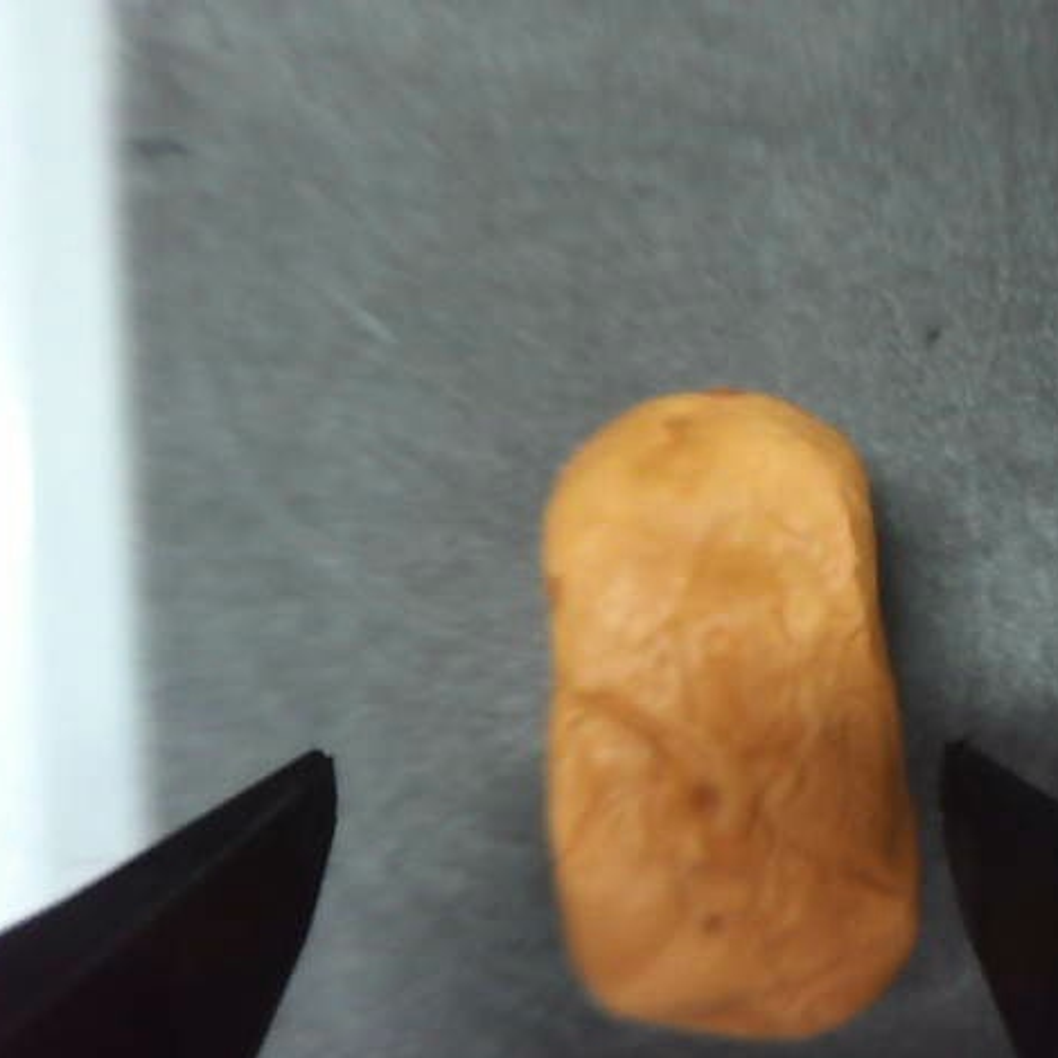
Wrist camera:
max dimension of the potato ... 84 mm
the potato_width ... 46 mm
